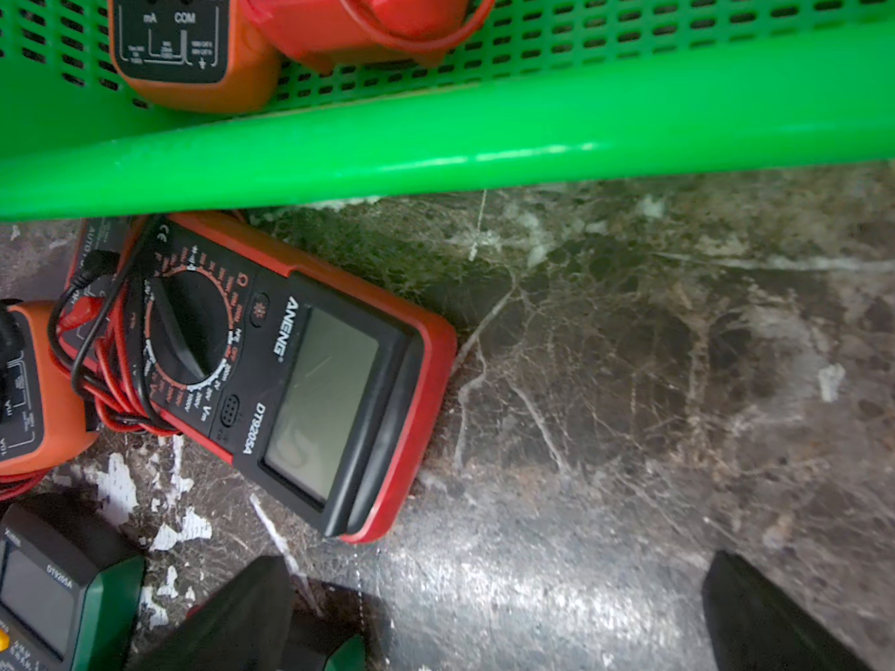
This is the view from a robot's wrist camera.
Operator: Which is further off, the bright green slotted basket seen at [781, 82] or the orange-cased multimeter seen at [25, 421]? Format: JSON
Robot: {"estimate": "orange-cased multimeter"}
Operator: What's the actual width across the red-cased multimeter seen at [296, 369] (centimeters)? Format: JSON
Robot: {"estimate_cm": 8.6}
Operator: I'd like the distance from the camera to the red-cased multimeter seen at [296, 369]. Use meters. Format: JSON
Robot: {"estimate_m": 0.167}
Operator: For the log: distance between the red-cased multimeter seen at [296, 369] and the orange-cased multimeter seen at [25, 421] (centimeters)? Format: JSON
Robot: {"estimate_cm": 16.0}
